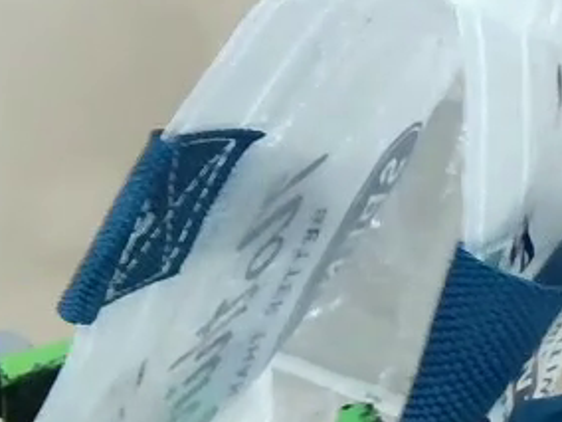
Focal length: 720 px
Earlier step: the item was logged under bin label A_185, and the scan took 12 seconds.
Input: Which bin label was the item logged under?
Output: A_185
Input: I want to know how far the spot at 133,4 is from the camera. Use a full sentence.
Output: The spot at 133,4 appears at a camera distance of 15.8 inches.
Input: depth check: the navy strap near 464,357 beyond the spot at 6,209?
Output: no
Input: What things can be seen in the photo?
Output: A translucent white plastic bag with printing, blue woven straps, and bright green and black parts
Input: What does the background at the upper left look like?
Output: It is a plain, blurry beige surface.
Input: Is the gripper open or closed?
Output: It can't be told for sure, because only bits of bright green and black show at the bottom edge.
